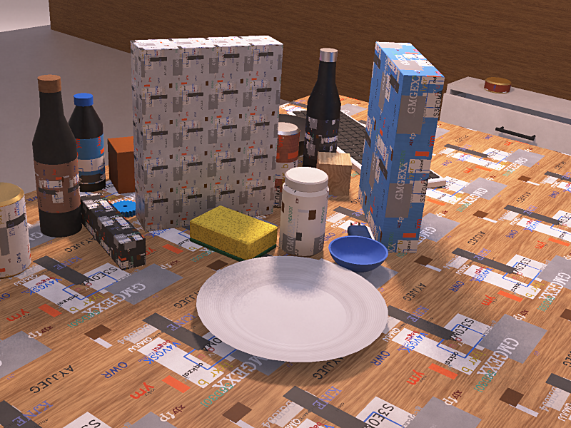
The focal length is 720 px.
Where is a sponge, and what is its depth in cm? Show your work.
Location: (233, 234)
Opposite edges: (192, 219), (272, 249)
Span in the image = sqrt((272 - 192)^2 + (249 - 219)^2) = 85 px
Real span: about 12.5 cm
Depth = focal length * real span / span in the image = 720 * 12.5 / 85 = 105.9 cm
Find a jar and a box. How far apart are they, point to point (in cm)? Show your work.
Jar: pixel (303, 212), depth: about 101.1 cm
Box: pixel (204, 127), depth: about 105.7 cm
Difference across the image: about 19.0 cm
Depth difference = 105.7 - 101.1 = 4.6 cm
Distance = sqrt(difference across the image^2 + depth difference^2) = sqrt(19.0^2 + 4.6^2) = 19.5 cm
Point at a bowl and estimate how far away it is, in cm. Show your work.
Location: (357, 253)
Opposite edges: (330, 253), (387, 253)
Span in the image = 387 - 330 = 57 px
Real span: about 8.1 cm
Depth = focal length * real span / span in the image = 720 * 8.1 / 57 = 102.3 cm
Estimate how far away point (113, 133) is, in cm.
385.5
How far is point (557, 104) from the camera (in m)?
2.317
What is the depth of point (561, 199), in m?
1.303
